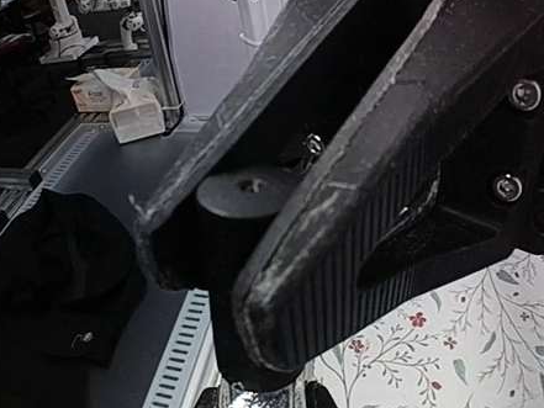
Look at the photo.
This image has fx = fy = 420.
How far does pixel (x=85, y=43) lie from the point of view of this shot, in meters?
1.183m

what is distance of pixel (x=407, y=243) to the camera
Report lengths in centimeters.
7.7cm

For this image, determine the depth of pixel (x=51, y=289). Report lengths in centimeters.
47.3cm

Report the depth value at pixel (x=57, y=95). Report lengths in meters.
2.911m

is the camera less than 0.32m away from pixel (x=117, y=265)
no

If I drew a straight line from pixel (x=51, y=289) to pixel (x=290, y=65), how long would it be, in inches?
20.1in

